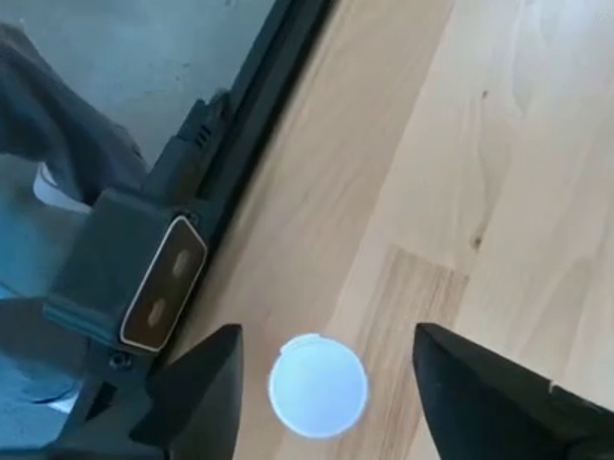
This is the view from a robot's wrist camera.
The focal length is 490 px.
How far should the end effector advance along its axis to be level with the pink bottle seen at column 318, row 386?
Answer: 16mm.
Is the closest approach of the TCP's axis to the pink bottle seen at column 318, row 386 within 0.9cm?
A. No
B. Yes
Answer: A. No
